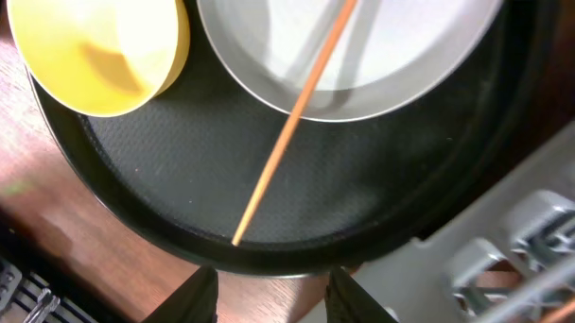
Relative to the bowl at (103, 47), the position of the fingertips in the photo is lower.
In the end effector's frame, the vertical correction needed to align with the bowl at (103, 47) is 6 cm up.
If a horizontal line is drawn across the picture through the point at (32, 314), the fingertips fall above it.
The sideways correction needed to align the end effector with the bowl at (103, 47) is 13 cm left.
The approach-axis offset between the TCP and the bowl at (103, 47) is 19 cm.
